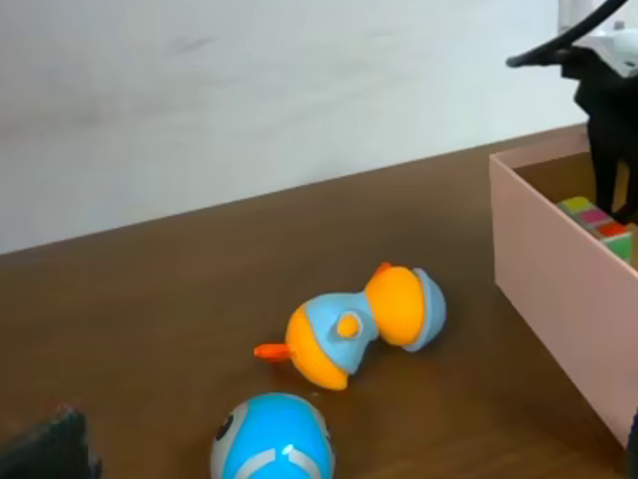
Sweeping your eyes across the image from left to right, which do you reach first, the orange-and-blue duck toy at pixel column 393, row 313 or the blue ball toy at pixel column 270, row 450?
The blue ball toy.
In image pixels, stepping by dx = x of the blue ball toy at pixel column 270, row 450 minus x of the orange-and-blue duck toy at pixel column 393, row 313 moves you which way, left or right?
Left.
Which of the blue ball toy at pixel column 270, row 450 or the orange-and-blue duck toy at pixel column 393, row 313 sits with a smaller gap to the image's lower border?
The blue ball toy.
